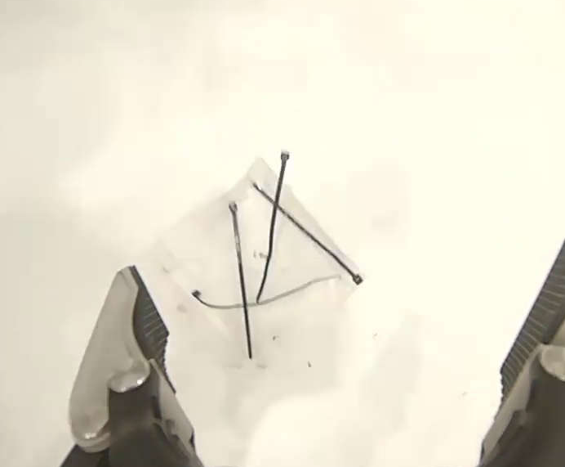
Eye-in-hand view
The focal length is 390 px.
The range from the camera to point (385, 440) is 0.251 meters.
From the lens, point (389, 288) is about 0.257 meters away.
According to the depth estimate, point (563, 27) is 0.270 meters from the camera.
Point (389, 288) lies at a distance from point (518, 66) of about 0.190 meters.
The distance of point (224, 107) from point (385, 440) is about 0.247 meters.
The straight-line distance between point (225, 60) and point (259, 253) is 0.129 meters.
